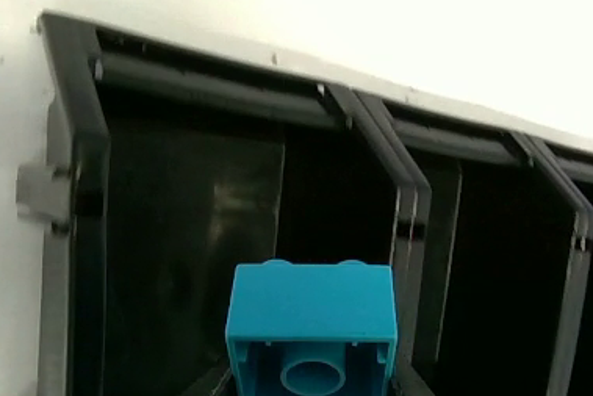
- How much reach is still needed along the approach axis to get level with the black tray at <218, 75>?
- 11.2 cm
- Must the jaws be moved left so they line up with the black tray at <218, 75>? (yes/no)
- yes
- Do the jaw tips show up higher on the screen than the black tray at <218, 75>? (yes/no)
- no
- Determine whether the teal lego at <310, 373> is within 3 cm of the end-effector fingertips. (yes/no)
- yes
